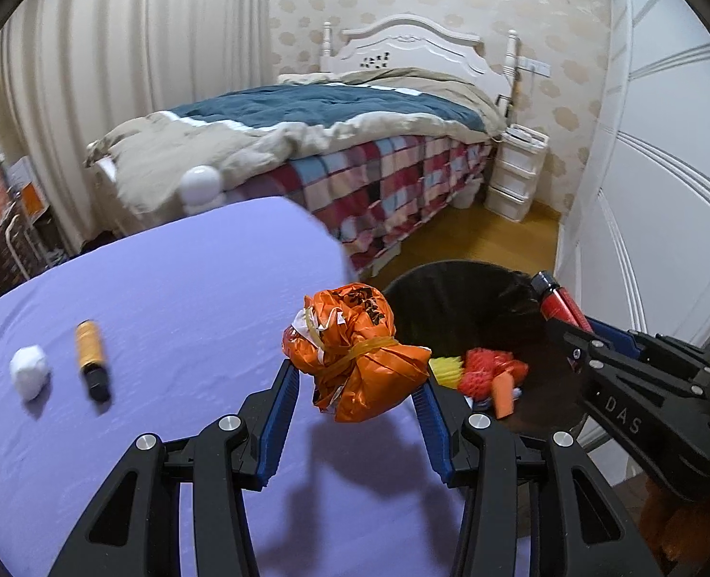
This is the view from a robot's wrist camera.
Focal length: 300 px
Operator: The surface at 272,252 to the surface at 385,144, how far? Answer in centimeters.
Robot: around 55.6 centimeters
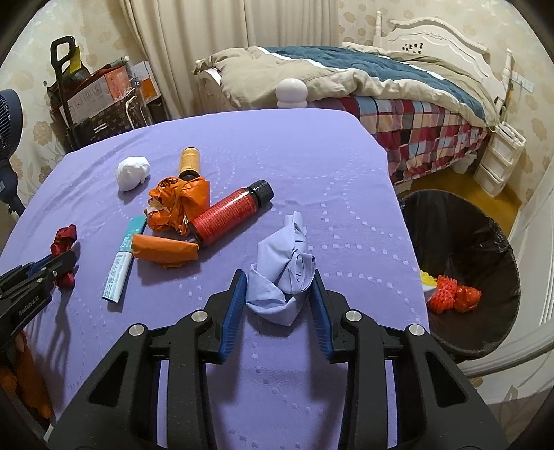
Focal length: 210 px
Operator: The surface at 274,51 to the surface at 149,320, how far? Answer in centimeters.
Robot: around 122.7 centimeters
